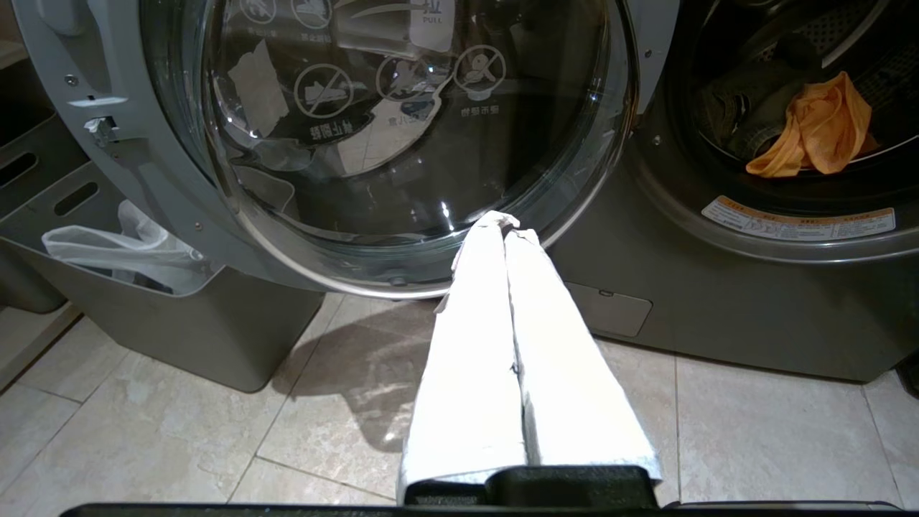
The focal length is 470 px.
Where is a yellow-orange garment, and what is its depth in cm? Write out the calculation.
Pixel: (818, 128)
Endpoints: (785, 114), (851, 160)
Size in the image = √((851 - 785)² + (160 - 114)²) = 80 px
Physical size ≈ 10.9 cm
Depth = focal length · physical size / size in the image = 470 · 10.9 / 80 = 64.0 cm
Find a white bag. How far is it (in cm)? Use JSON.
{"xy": [123, 243], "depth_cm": 69.2}
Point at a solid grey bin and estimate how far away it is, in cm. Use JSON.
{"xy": [180, 324], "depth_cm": 68.8}
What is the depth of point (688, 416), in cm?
82.7
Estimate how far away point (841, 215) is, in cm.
65.6
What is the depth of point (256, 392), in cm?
85.8
